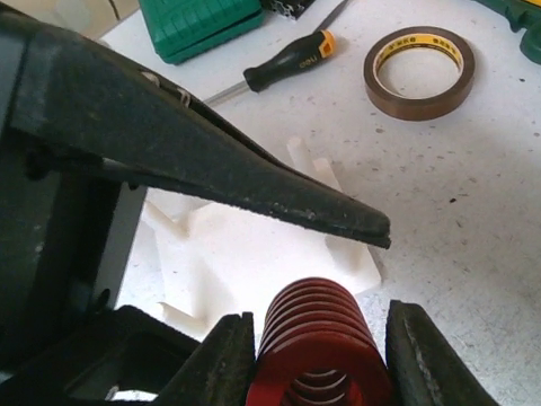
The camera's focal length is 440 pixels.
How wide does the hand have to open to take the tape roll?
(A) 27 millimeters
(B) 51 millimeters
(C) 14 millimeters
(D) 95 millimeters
(D) 95 millimeters
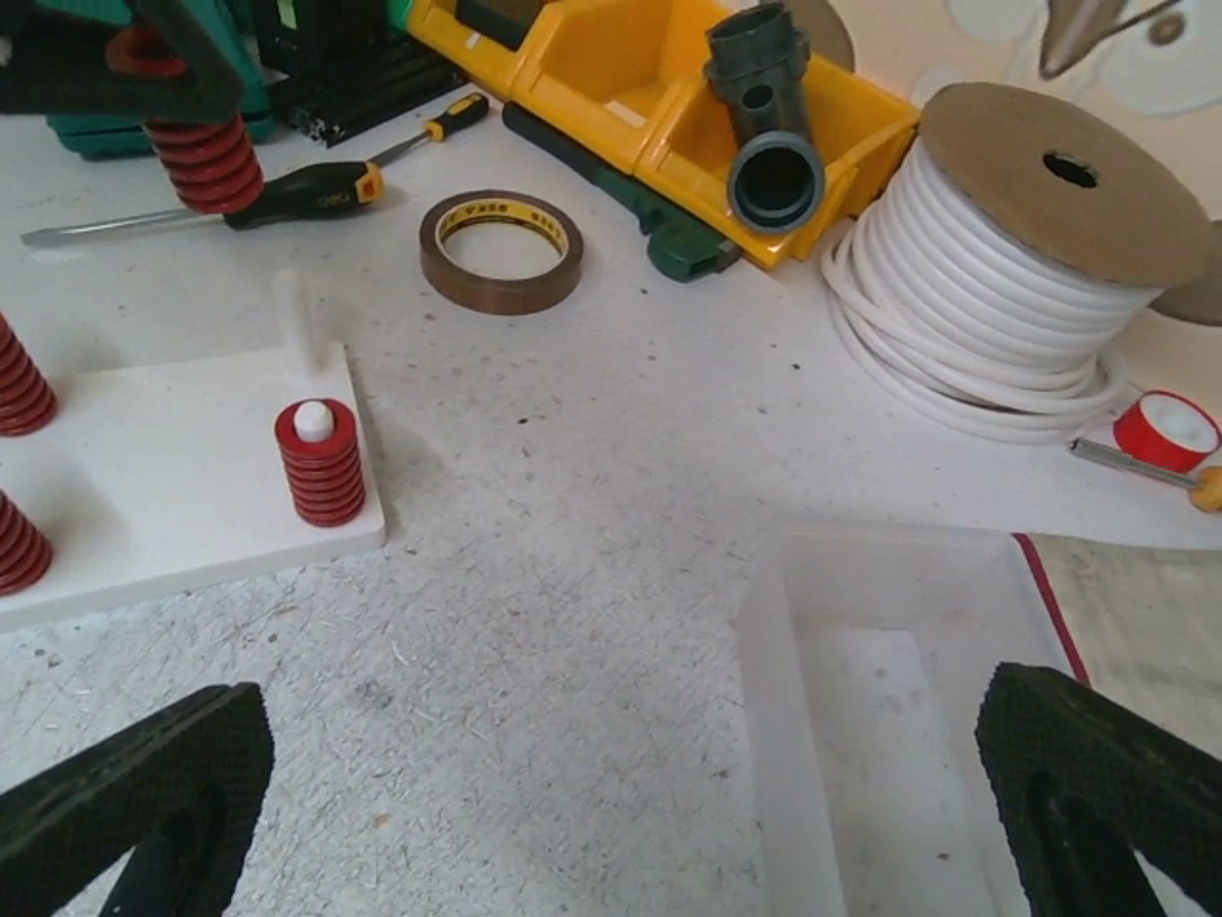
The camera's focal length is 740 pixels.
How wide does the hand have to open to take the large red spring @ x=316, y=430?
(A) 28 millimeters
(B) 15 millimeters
(A) 28 millimeters
